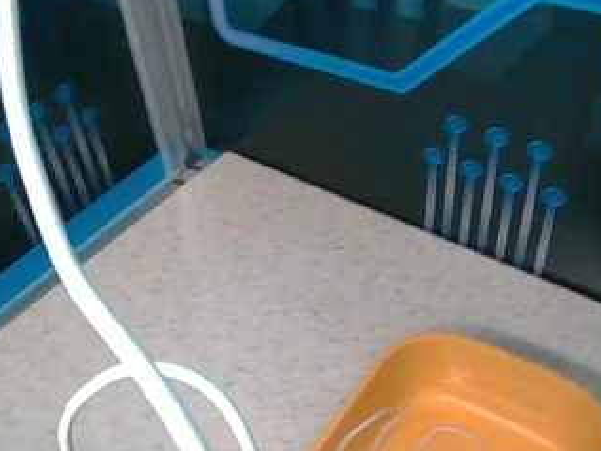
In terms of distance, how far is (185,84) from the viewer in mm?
829

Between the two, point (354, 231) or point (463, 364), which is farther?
point (354, 231)

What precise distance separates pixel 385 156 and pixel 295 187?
11.9cm

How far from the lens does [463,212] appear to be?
2.260 feet

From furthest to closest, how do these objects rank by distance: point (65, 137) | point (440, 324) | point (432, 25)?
point (65, 137) > point (440, 324) > point (432, 25)

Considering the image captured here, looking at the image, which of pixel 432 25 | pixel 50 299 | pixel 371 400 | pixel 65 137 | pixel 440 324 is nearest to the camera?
pixel 371 400

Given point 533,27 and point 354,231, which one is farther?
point 354,231

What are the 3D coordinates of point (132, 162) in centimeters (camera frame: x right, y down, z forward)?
(-19.4, -7.2, 85.2)

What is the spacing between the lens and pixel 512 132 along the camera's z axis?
610 millimetres

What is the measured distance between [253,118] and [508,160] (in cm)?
28.6

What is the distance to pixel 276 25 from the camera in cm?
70.3

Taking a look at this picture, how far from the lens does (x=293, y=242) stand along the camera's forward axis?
2.399 ft

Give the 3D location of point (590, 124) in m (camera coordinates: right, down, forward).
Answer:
(0.213, -0.074, 0.565)

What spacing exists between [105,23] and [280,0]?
19.0cm

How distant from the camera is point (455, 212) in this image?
0.696m

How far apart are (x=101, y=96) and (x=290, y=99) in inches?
7.91

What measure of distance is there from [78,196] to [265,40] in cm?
26.5

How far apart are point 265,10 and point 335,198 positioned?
0.654ft

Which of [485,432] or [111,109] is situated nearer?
[485,432]

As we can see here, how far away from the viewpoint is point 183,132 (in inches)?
34.04

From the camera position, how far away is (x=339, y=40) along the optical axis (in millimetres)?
668

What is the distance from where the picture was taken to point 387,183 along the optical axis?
730 mm

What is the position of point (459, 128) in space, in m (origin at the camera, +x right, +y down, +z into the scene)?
(0.133, -0.081, 0.641)
